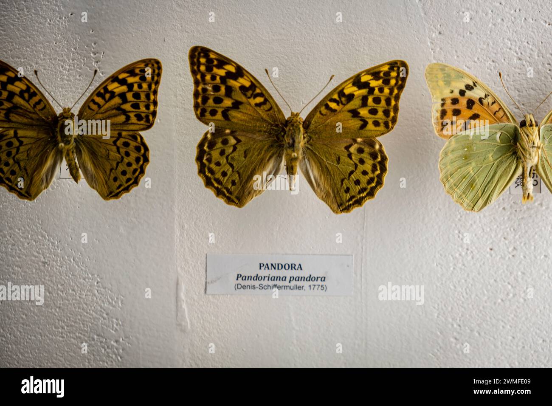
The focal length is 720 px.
dist the pinned butterfly specimen at x=293, y=137 to the small specimen tag at x=279, y=275: 49mm.
camera-to-pinned butterfly specimen at x=293, y=137 distance: 228mm.
the small specimen tag at x=279, y=275 z-depth: 247mm.
